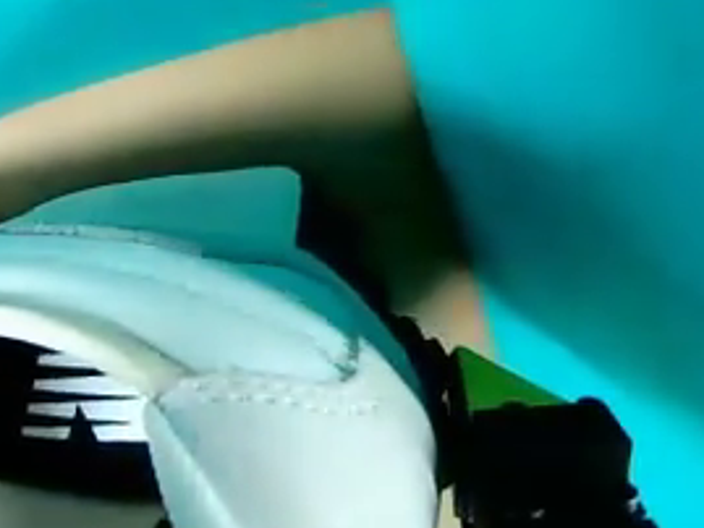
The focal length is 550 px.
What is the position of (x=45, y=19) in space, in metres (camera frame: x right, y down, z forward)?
(-0.065, -0.046, 0.093)

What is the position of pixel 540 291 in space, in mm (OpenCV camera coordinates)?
(48, 8, 137)

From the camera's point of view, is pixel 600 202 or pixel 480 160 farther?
pixel 480 160

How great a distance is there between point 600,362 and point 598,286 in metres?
0.022

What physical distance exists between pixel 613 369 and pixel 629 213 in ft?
0.144

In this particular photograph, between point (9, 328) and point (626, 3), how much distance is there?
4.09 inches

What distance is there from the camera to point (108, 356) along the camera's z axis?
0.229 feet

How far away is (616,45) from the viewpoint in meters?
0.072

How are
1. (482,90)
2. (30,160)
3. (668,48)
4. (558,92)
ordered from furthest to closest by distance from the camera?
1. (30,160)
2. (482,90)
3. (558,92)
4. (668,48)

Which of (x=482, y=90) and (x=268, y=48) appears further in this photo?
(x=268, y=48)

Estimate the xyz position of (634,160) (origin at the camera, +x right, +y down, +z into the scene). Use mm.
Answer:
(46, -15, 80)

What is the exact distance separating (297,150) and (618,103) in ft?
0.349

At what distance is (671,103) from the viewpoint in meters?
0.066

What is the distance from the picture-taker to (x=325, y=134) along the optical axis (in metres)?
0.166

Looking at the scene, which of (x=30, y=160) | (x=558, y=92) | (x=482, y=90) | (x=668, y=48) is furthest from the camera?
(x=30, y=160)

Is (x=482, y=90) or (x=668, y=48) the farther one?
(x=482, y=90)

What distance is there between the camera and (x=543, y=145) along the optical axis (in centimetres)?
10.7

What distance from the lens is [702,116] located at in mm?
61

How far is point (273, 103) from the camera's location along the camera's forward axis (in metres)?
0.161

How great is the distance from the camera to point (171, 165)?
160 millimetres

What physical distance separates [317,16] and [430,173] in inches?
2.42

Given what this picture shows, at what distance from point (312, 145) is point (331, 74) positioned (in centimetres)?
2.3

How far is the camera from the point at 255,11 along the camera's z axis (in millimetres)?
133
